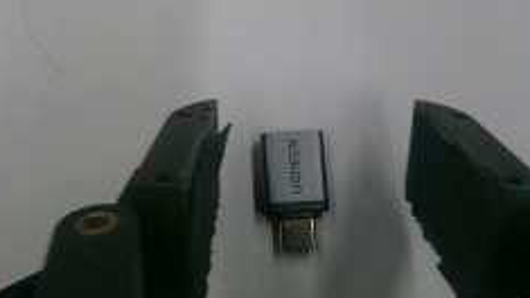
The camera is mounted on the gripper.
Looking at this picture, how long is the small dark USB stick at (294,152), in centimetres? Format: JSON
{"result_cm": 2.7}
the small dark USB stick at (294,152) broader than 3 cm
Format: JSON
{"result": false}
camera to the small dark USB stick at (294,152) distance pls
Give it in centimetres. Format: JSON
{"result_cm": 11.2}
